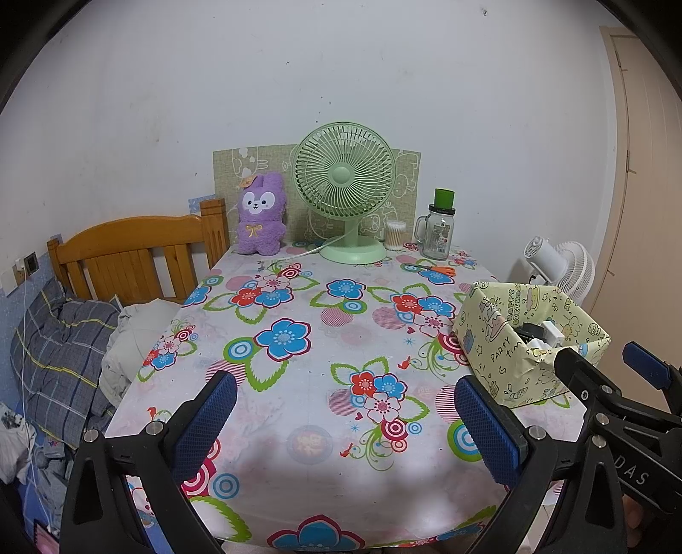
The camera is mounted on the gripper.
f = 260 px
the spot at (x=497, y=377) z distance from camera ... 0.253 m
Euclidean the spot at (x=365, y=399)–the paper-wrapped box @ (x=507, y=362) ... 0.167 m
the paper-wrapped box @ (x=507, y=362) vs the counter @ (x=299, y=477) closest ... The counter
depth of the spot at (x=365, y=399) ... 0.287 m
the spot at (x=492, y=99) z-depth ... 0.553 m
farther one between the spot at (x=339, y=84) and the spot at (x=463, y=227) ... The spot at (x=463, y=227)
real distance the counter @ (x=299, y=477) to the spot at (x=457, y=137) ... 0.868 m
